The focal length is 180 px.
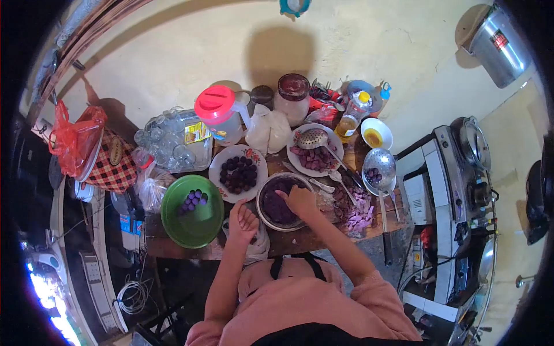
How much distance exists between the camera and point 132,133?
60.4cm

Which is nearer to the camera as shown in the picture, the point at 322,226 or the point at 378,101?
the point at 322,226

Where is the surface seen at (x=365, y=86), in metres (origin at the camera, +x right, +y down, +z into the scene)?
(0.322, -0.347, 0.587)

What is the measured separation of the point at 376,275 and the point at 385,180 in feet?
1.34

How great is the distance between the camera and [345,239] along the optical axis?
0.38 m

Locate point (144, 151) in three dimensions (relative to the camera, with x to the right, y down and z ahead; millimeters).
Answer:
(-548, -89, 530)

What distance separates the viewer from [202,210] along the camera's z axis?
1.935 feet

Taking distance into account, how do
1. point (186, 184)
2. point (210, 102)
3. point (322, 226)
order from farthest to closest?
point (186, 184) > point (210, 102) > point (322, 226)

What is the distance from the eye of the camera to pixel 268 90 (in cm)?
60.2

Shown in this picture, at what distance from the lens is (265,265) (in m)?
0.48

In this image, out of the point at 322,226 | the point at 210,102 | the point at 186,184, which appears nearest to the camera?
the point at 322,226

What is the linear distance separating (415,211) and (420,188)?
23.2 cm

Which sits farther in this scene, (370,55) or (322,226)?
(370,55)

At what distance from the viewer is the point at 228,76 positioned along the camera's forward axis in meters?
0.53

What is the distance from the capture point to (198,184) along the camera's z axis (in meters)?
0.60

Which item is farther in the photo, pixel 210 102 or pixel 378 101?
pixel 378 101

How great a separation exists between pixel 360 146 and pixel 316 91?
28.7 cm

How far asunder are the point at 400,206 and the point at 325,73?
2.019ft

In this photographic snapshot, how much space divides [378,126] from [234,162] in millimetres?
605

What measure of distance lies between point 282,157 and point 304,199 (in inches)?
8.65

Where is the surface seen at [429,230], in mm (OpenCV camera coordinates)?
(1346, 527, 1166)

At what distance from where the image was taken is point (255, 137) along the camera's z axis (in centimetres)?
59.0

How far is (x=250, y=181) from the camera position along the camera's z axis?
60.1cm
